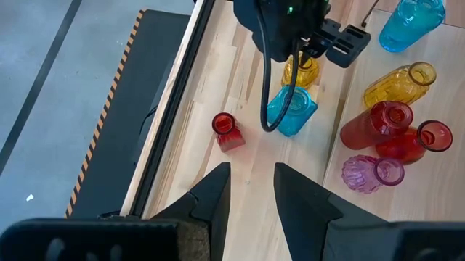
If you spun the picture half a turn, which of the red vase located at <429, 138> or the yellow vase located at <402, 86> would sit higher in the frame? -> the red vase
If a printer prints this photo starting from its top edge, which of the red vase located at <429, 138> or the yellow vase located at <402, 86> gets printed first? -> the yellow vase
